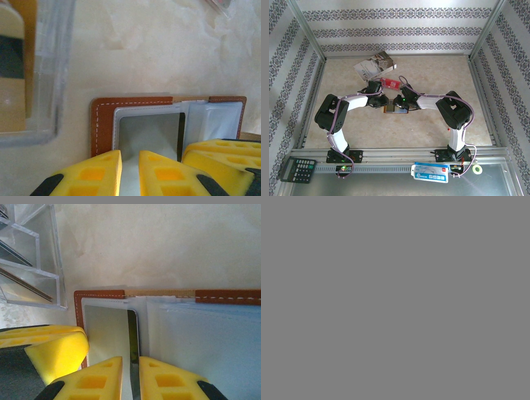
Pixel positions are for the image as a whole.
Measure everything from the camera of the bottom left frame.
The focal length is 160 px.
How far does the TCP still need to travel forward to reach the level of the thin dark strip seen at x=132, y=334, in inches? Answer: 0.4
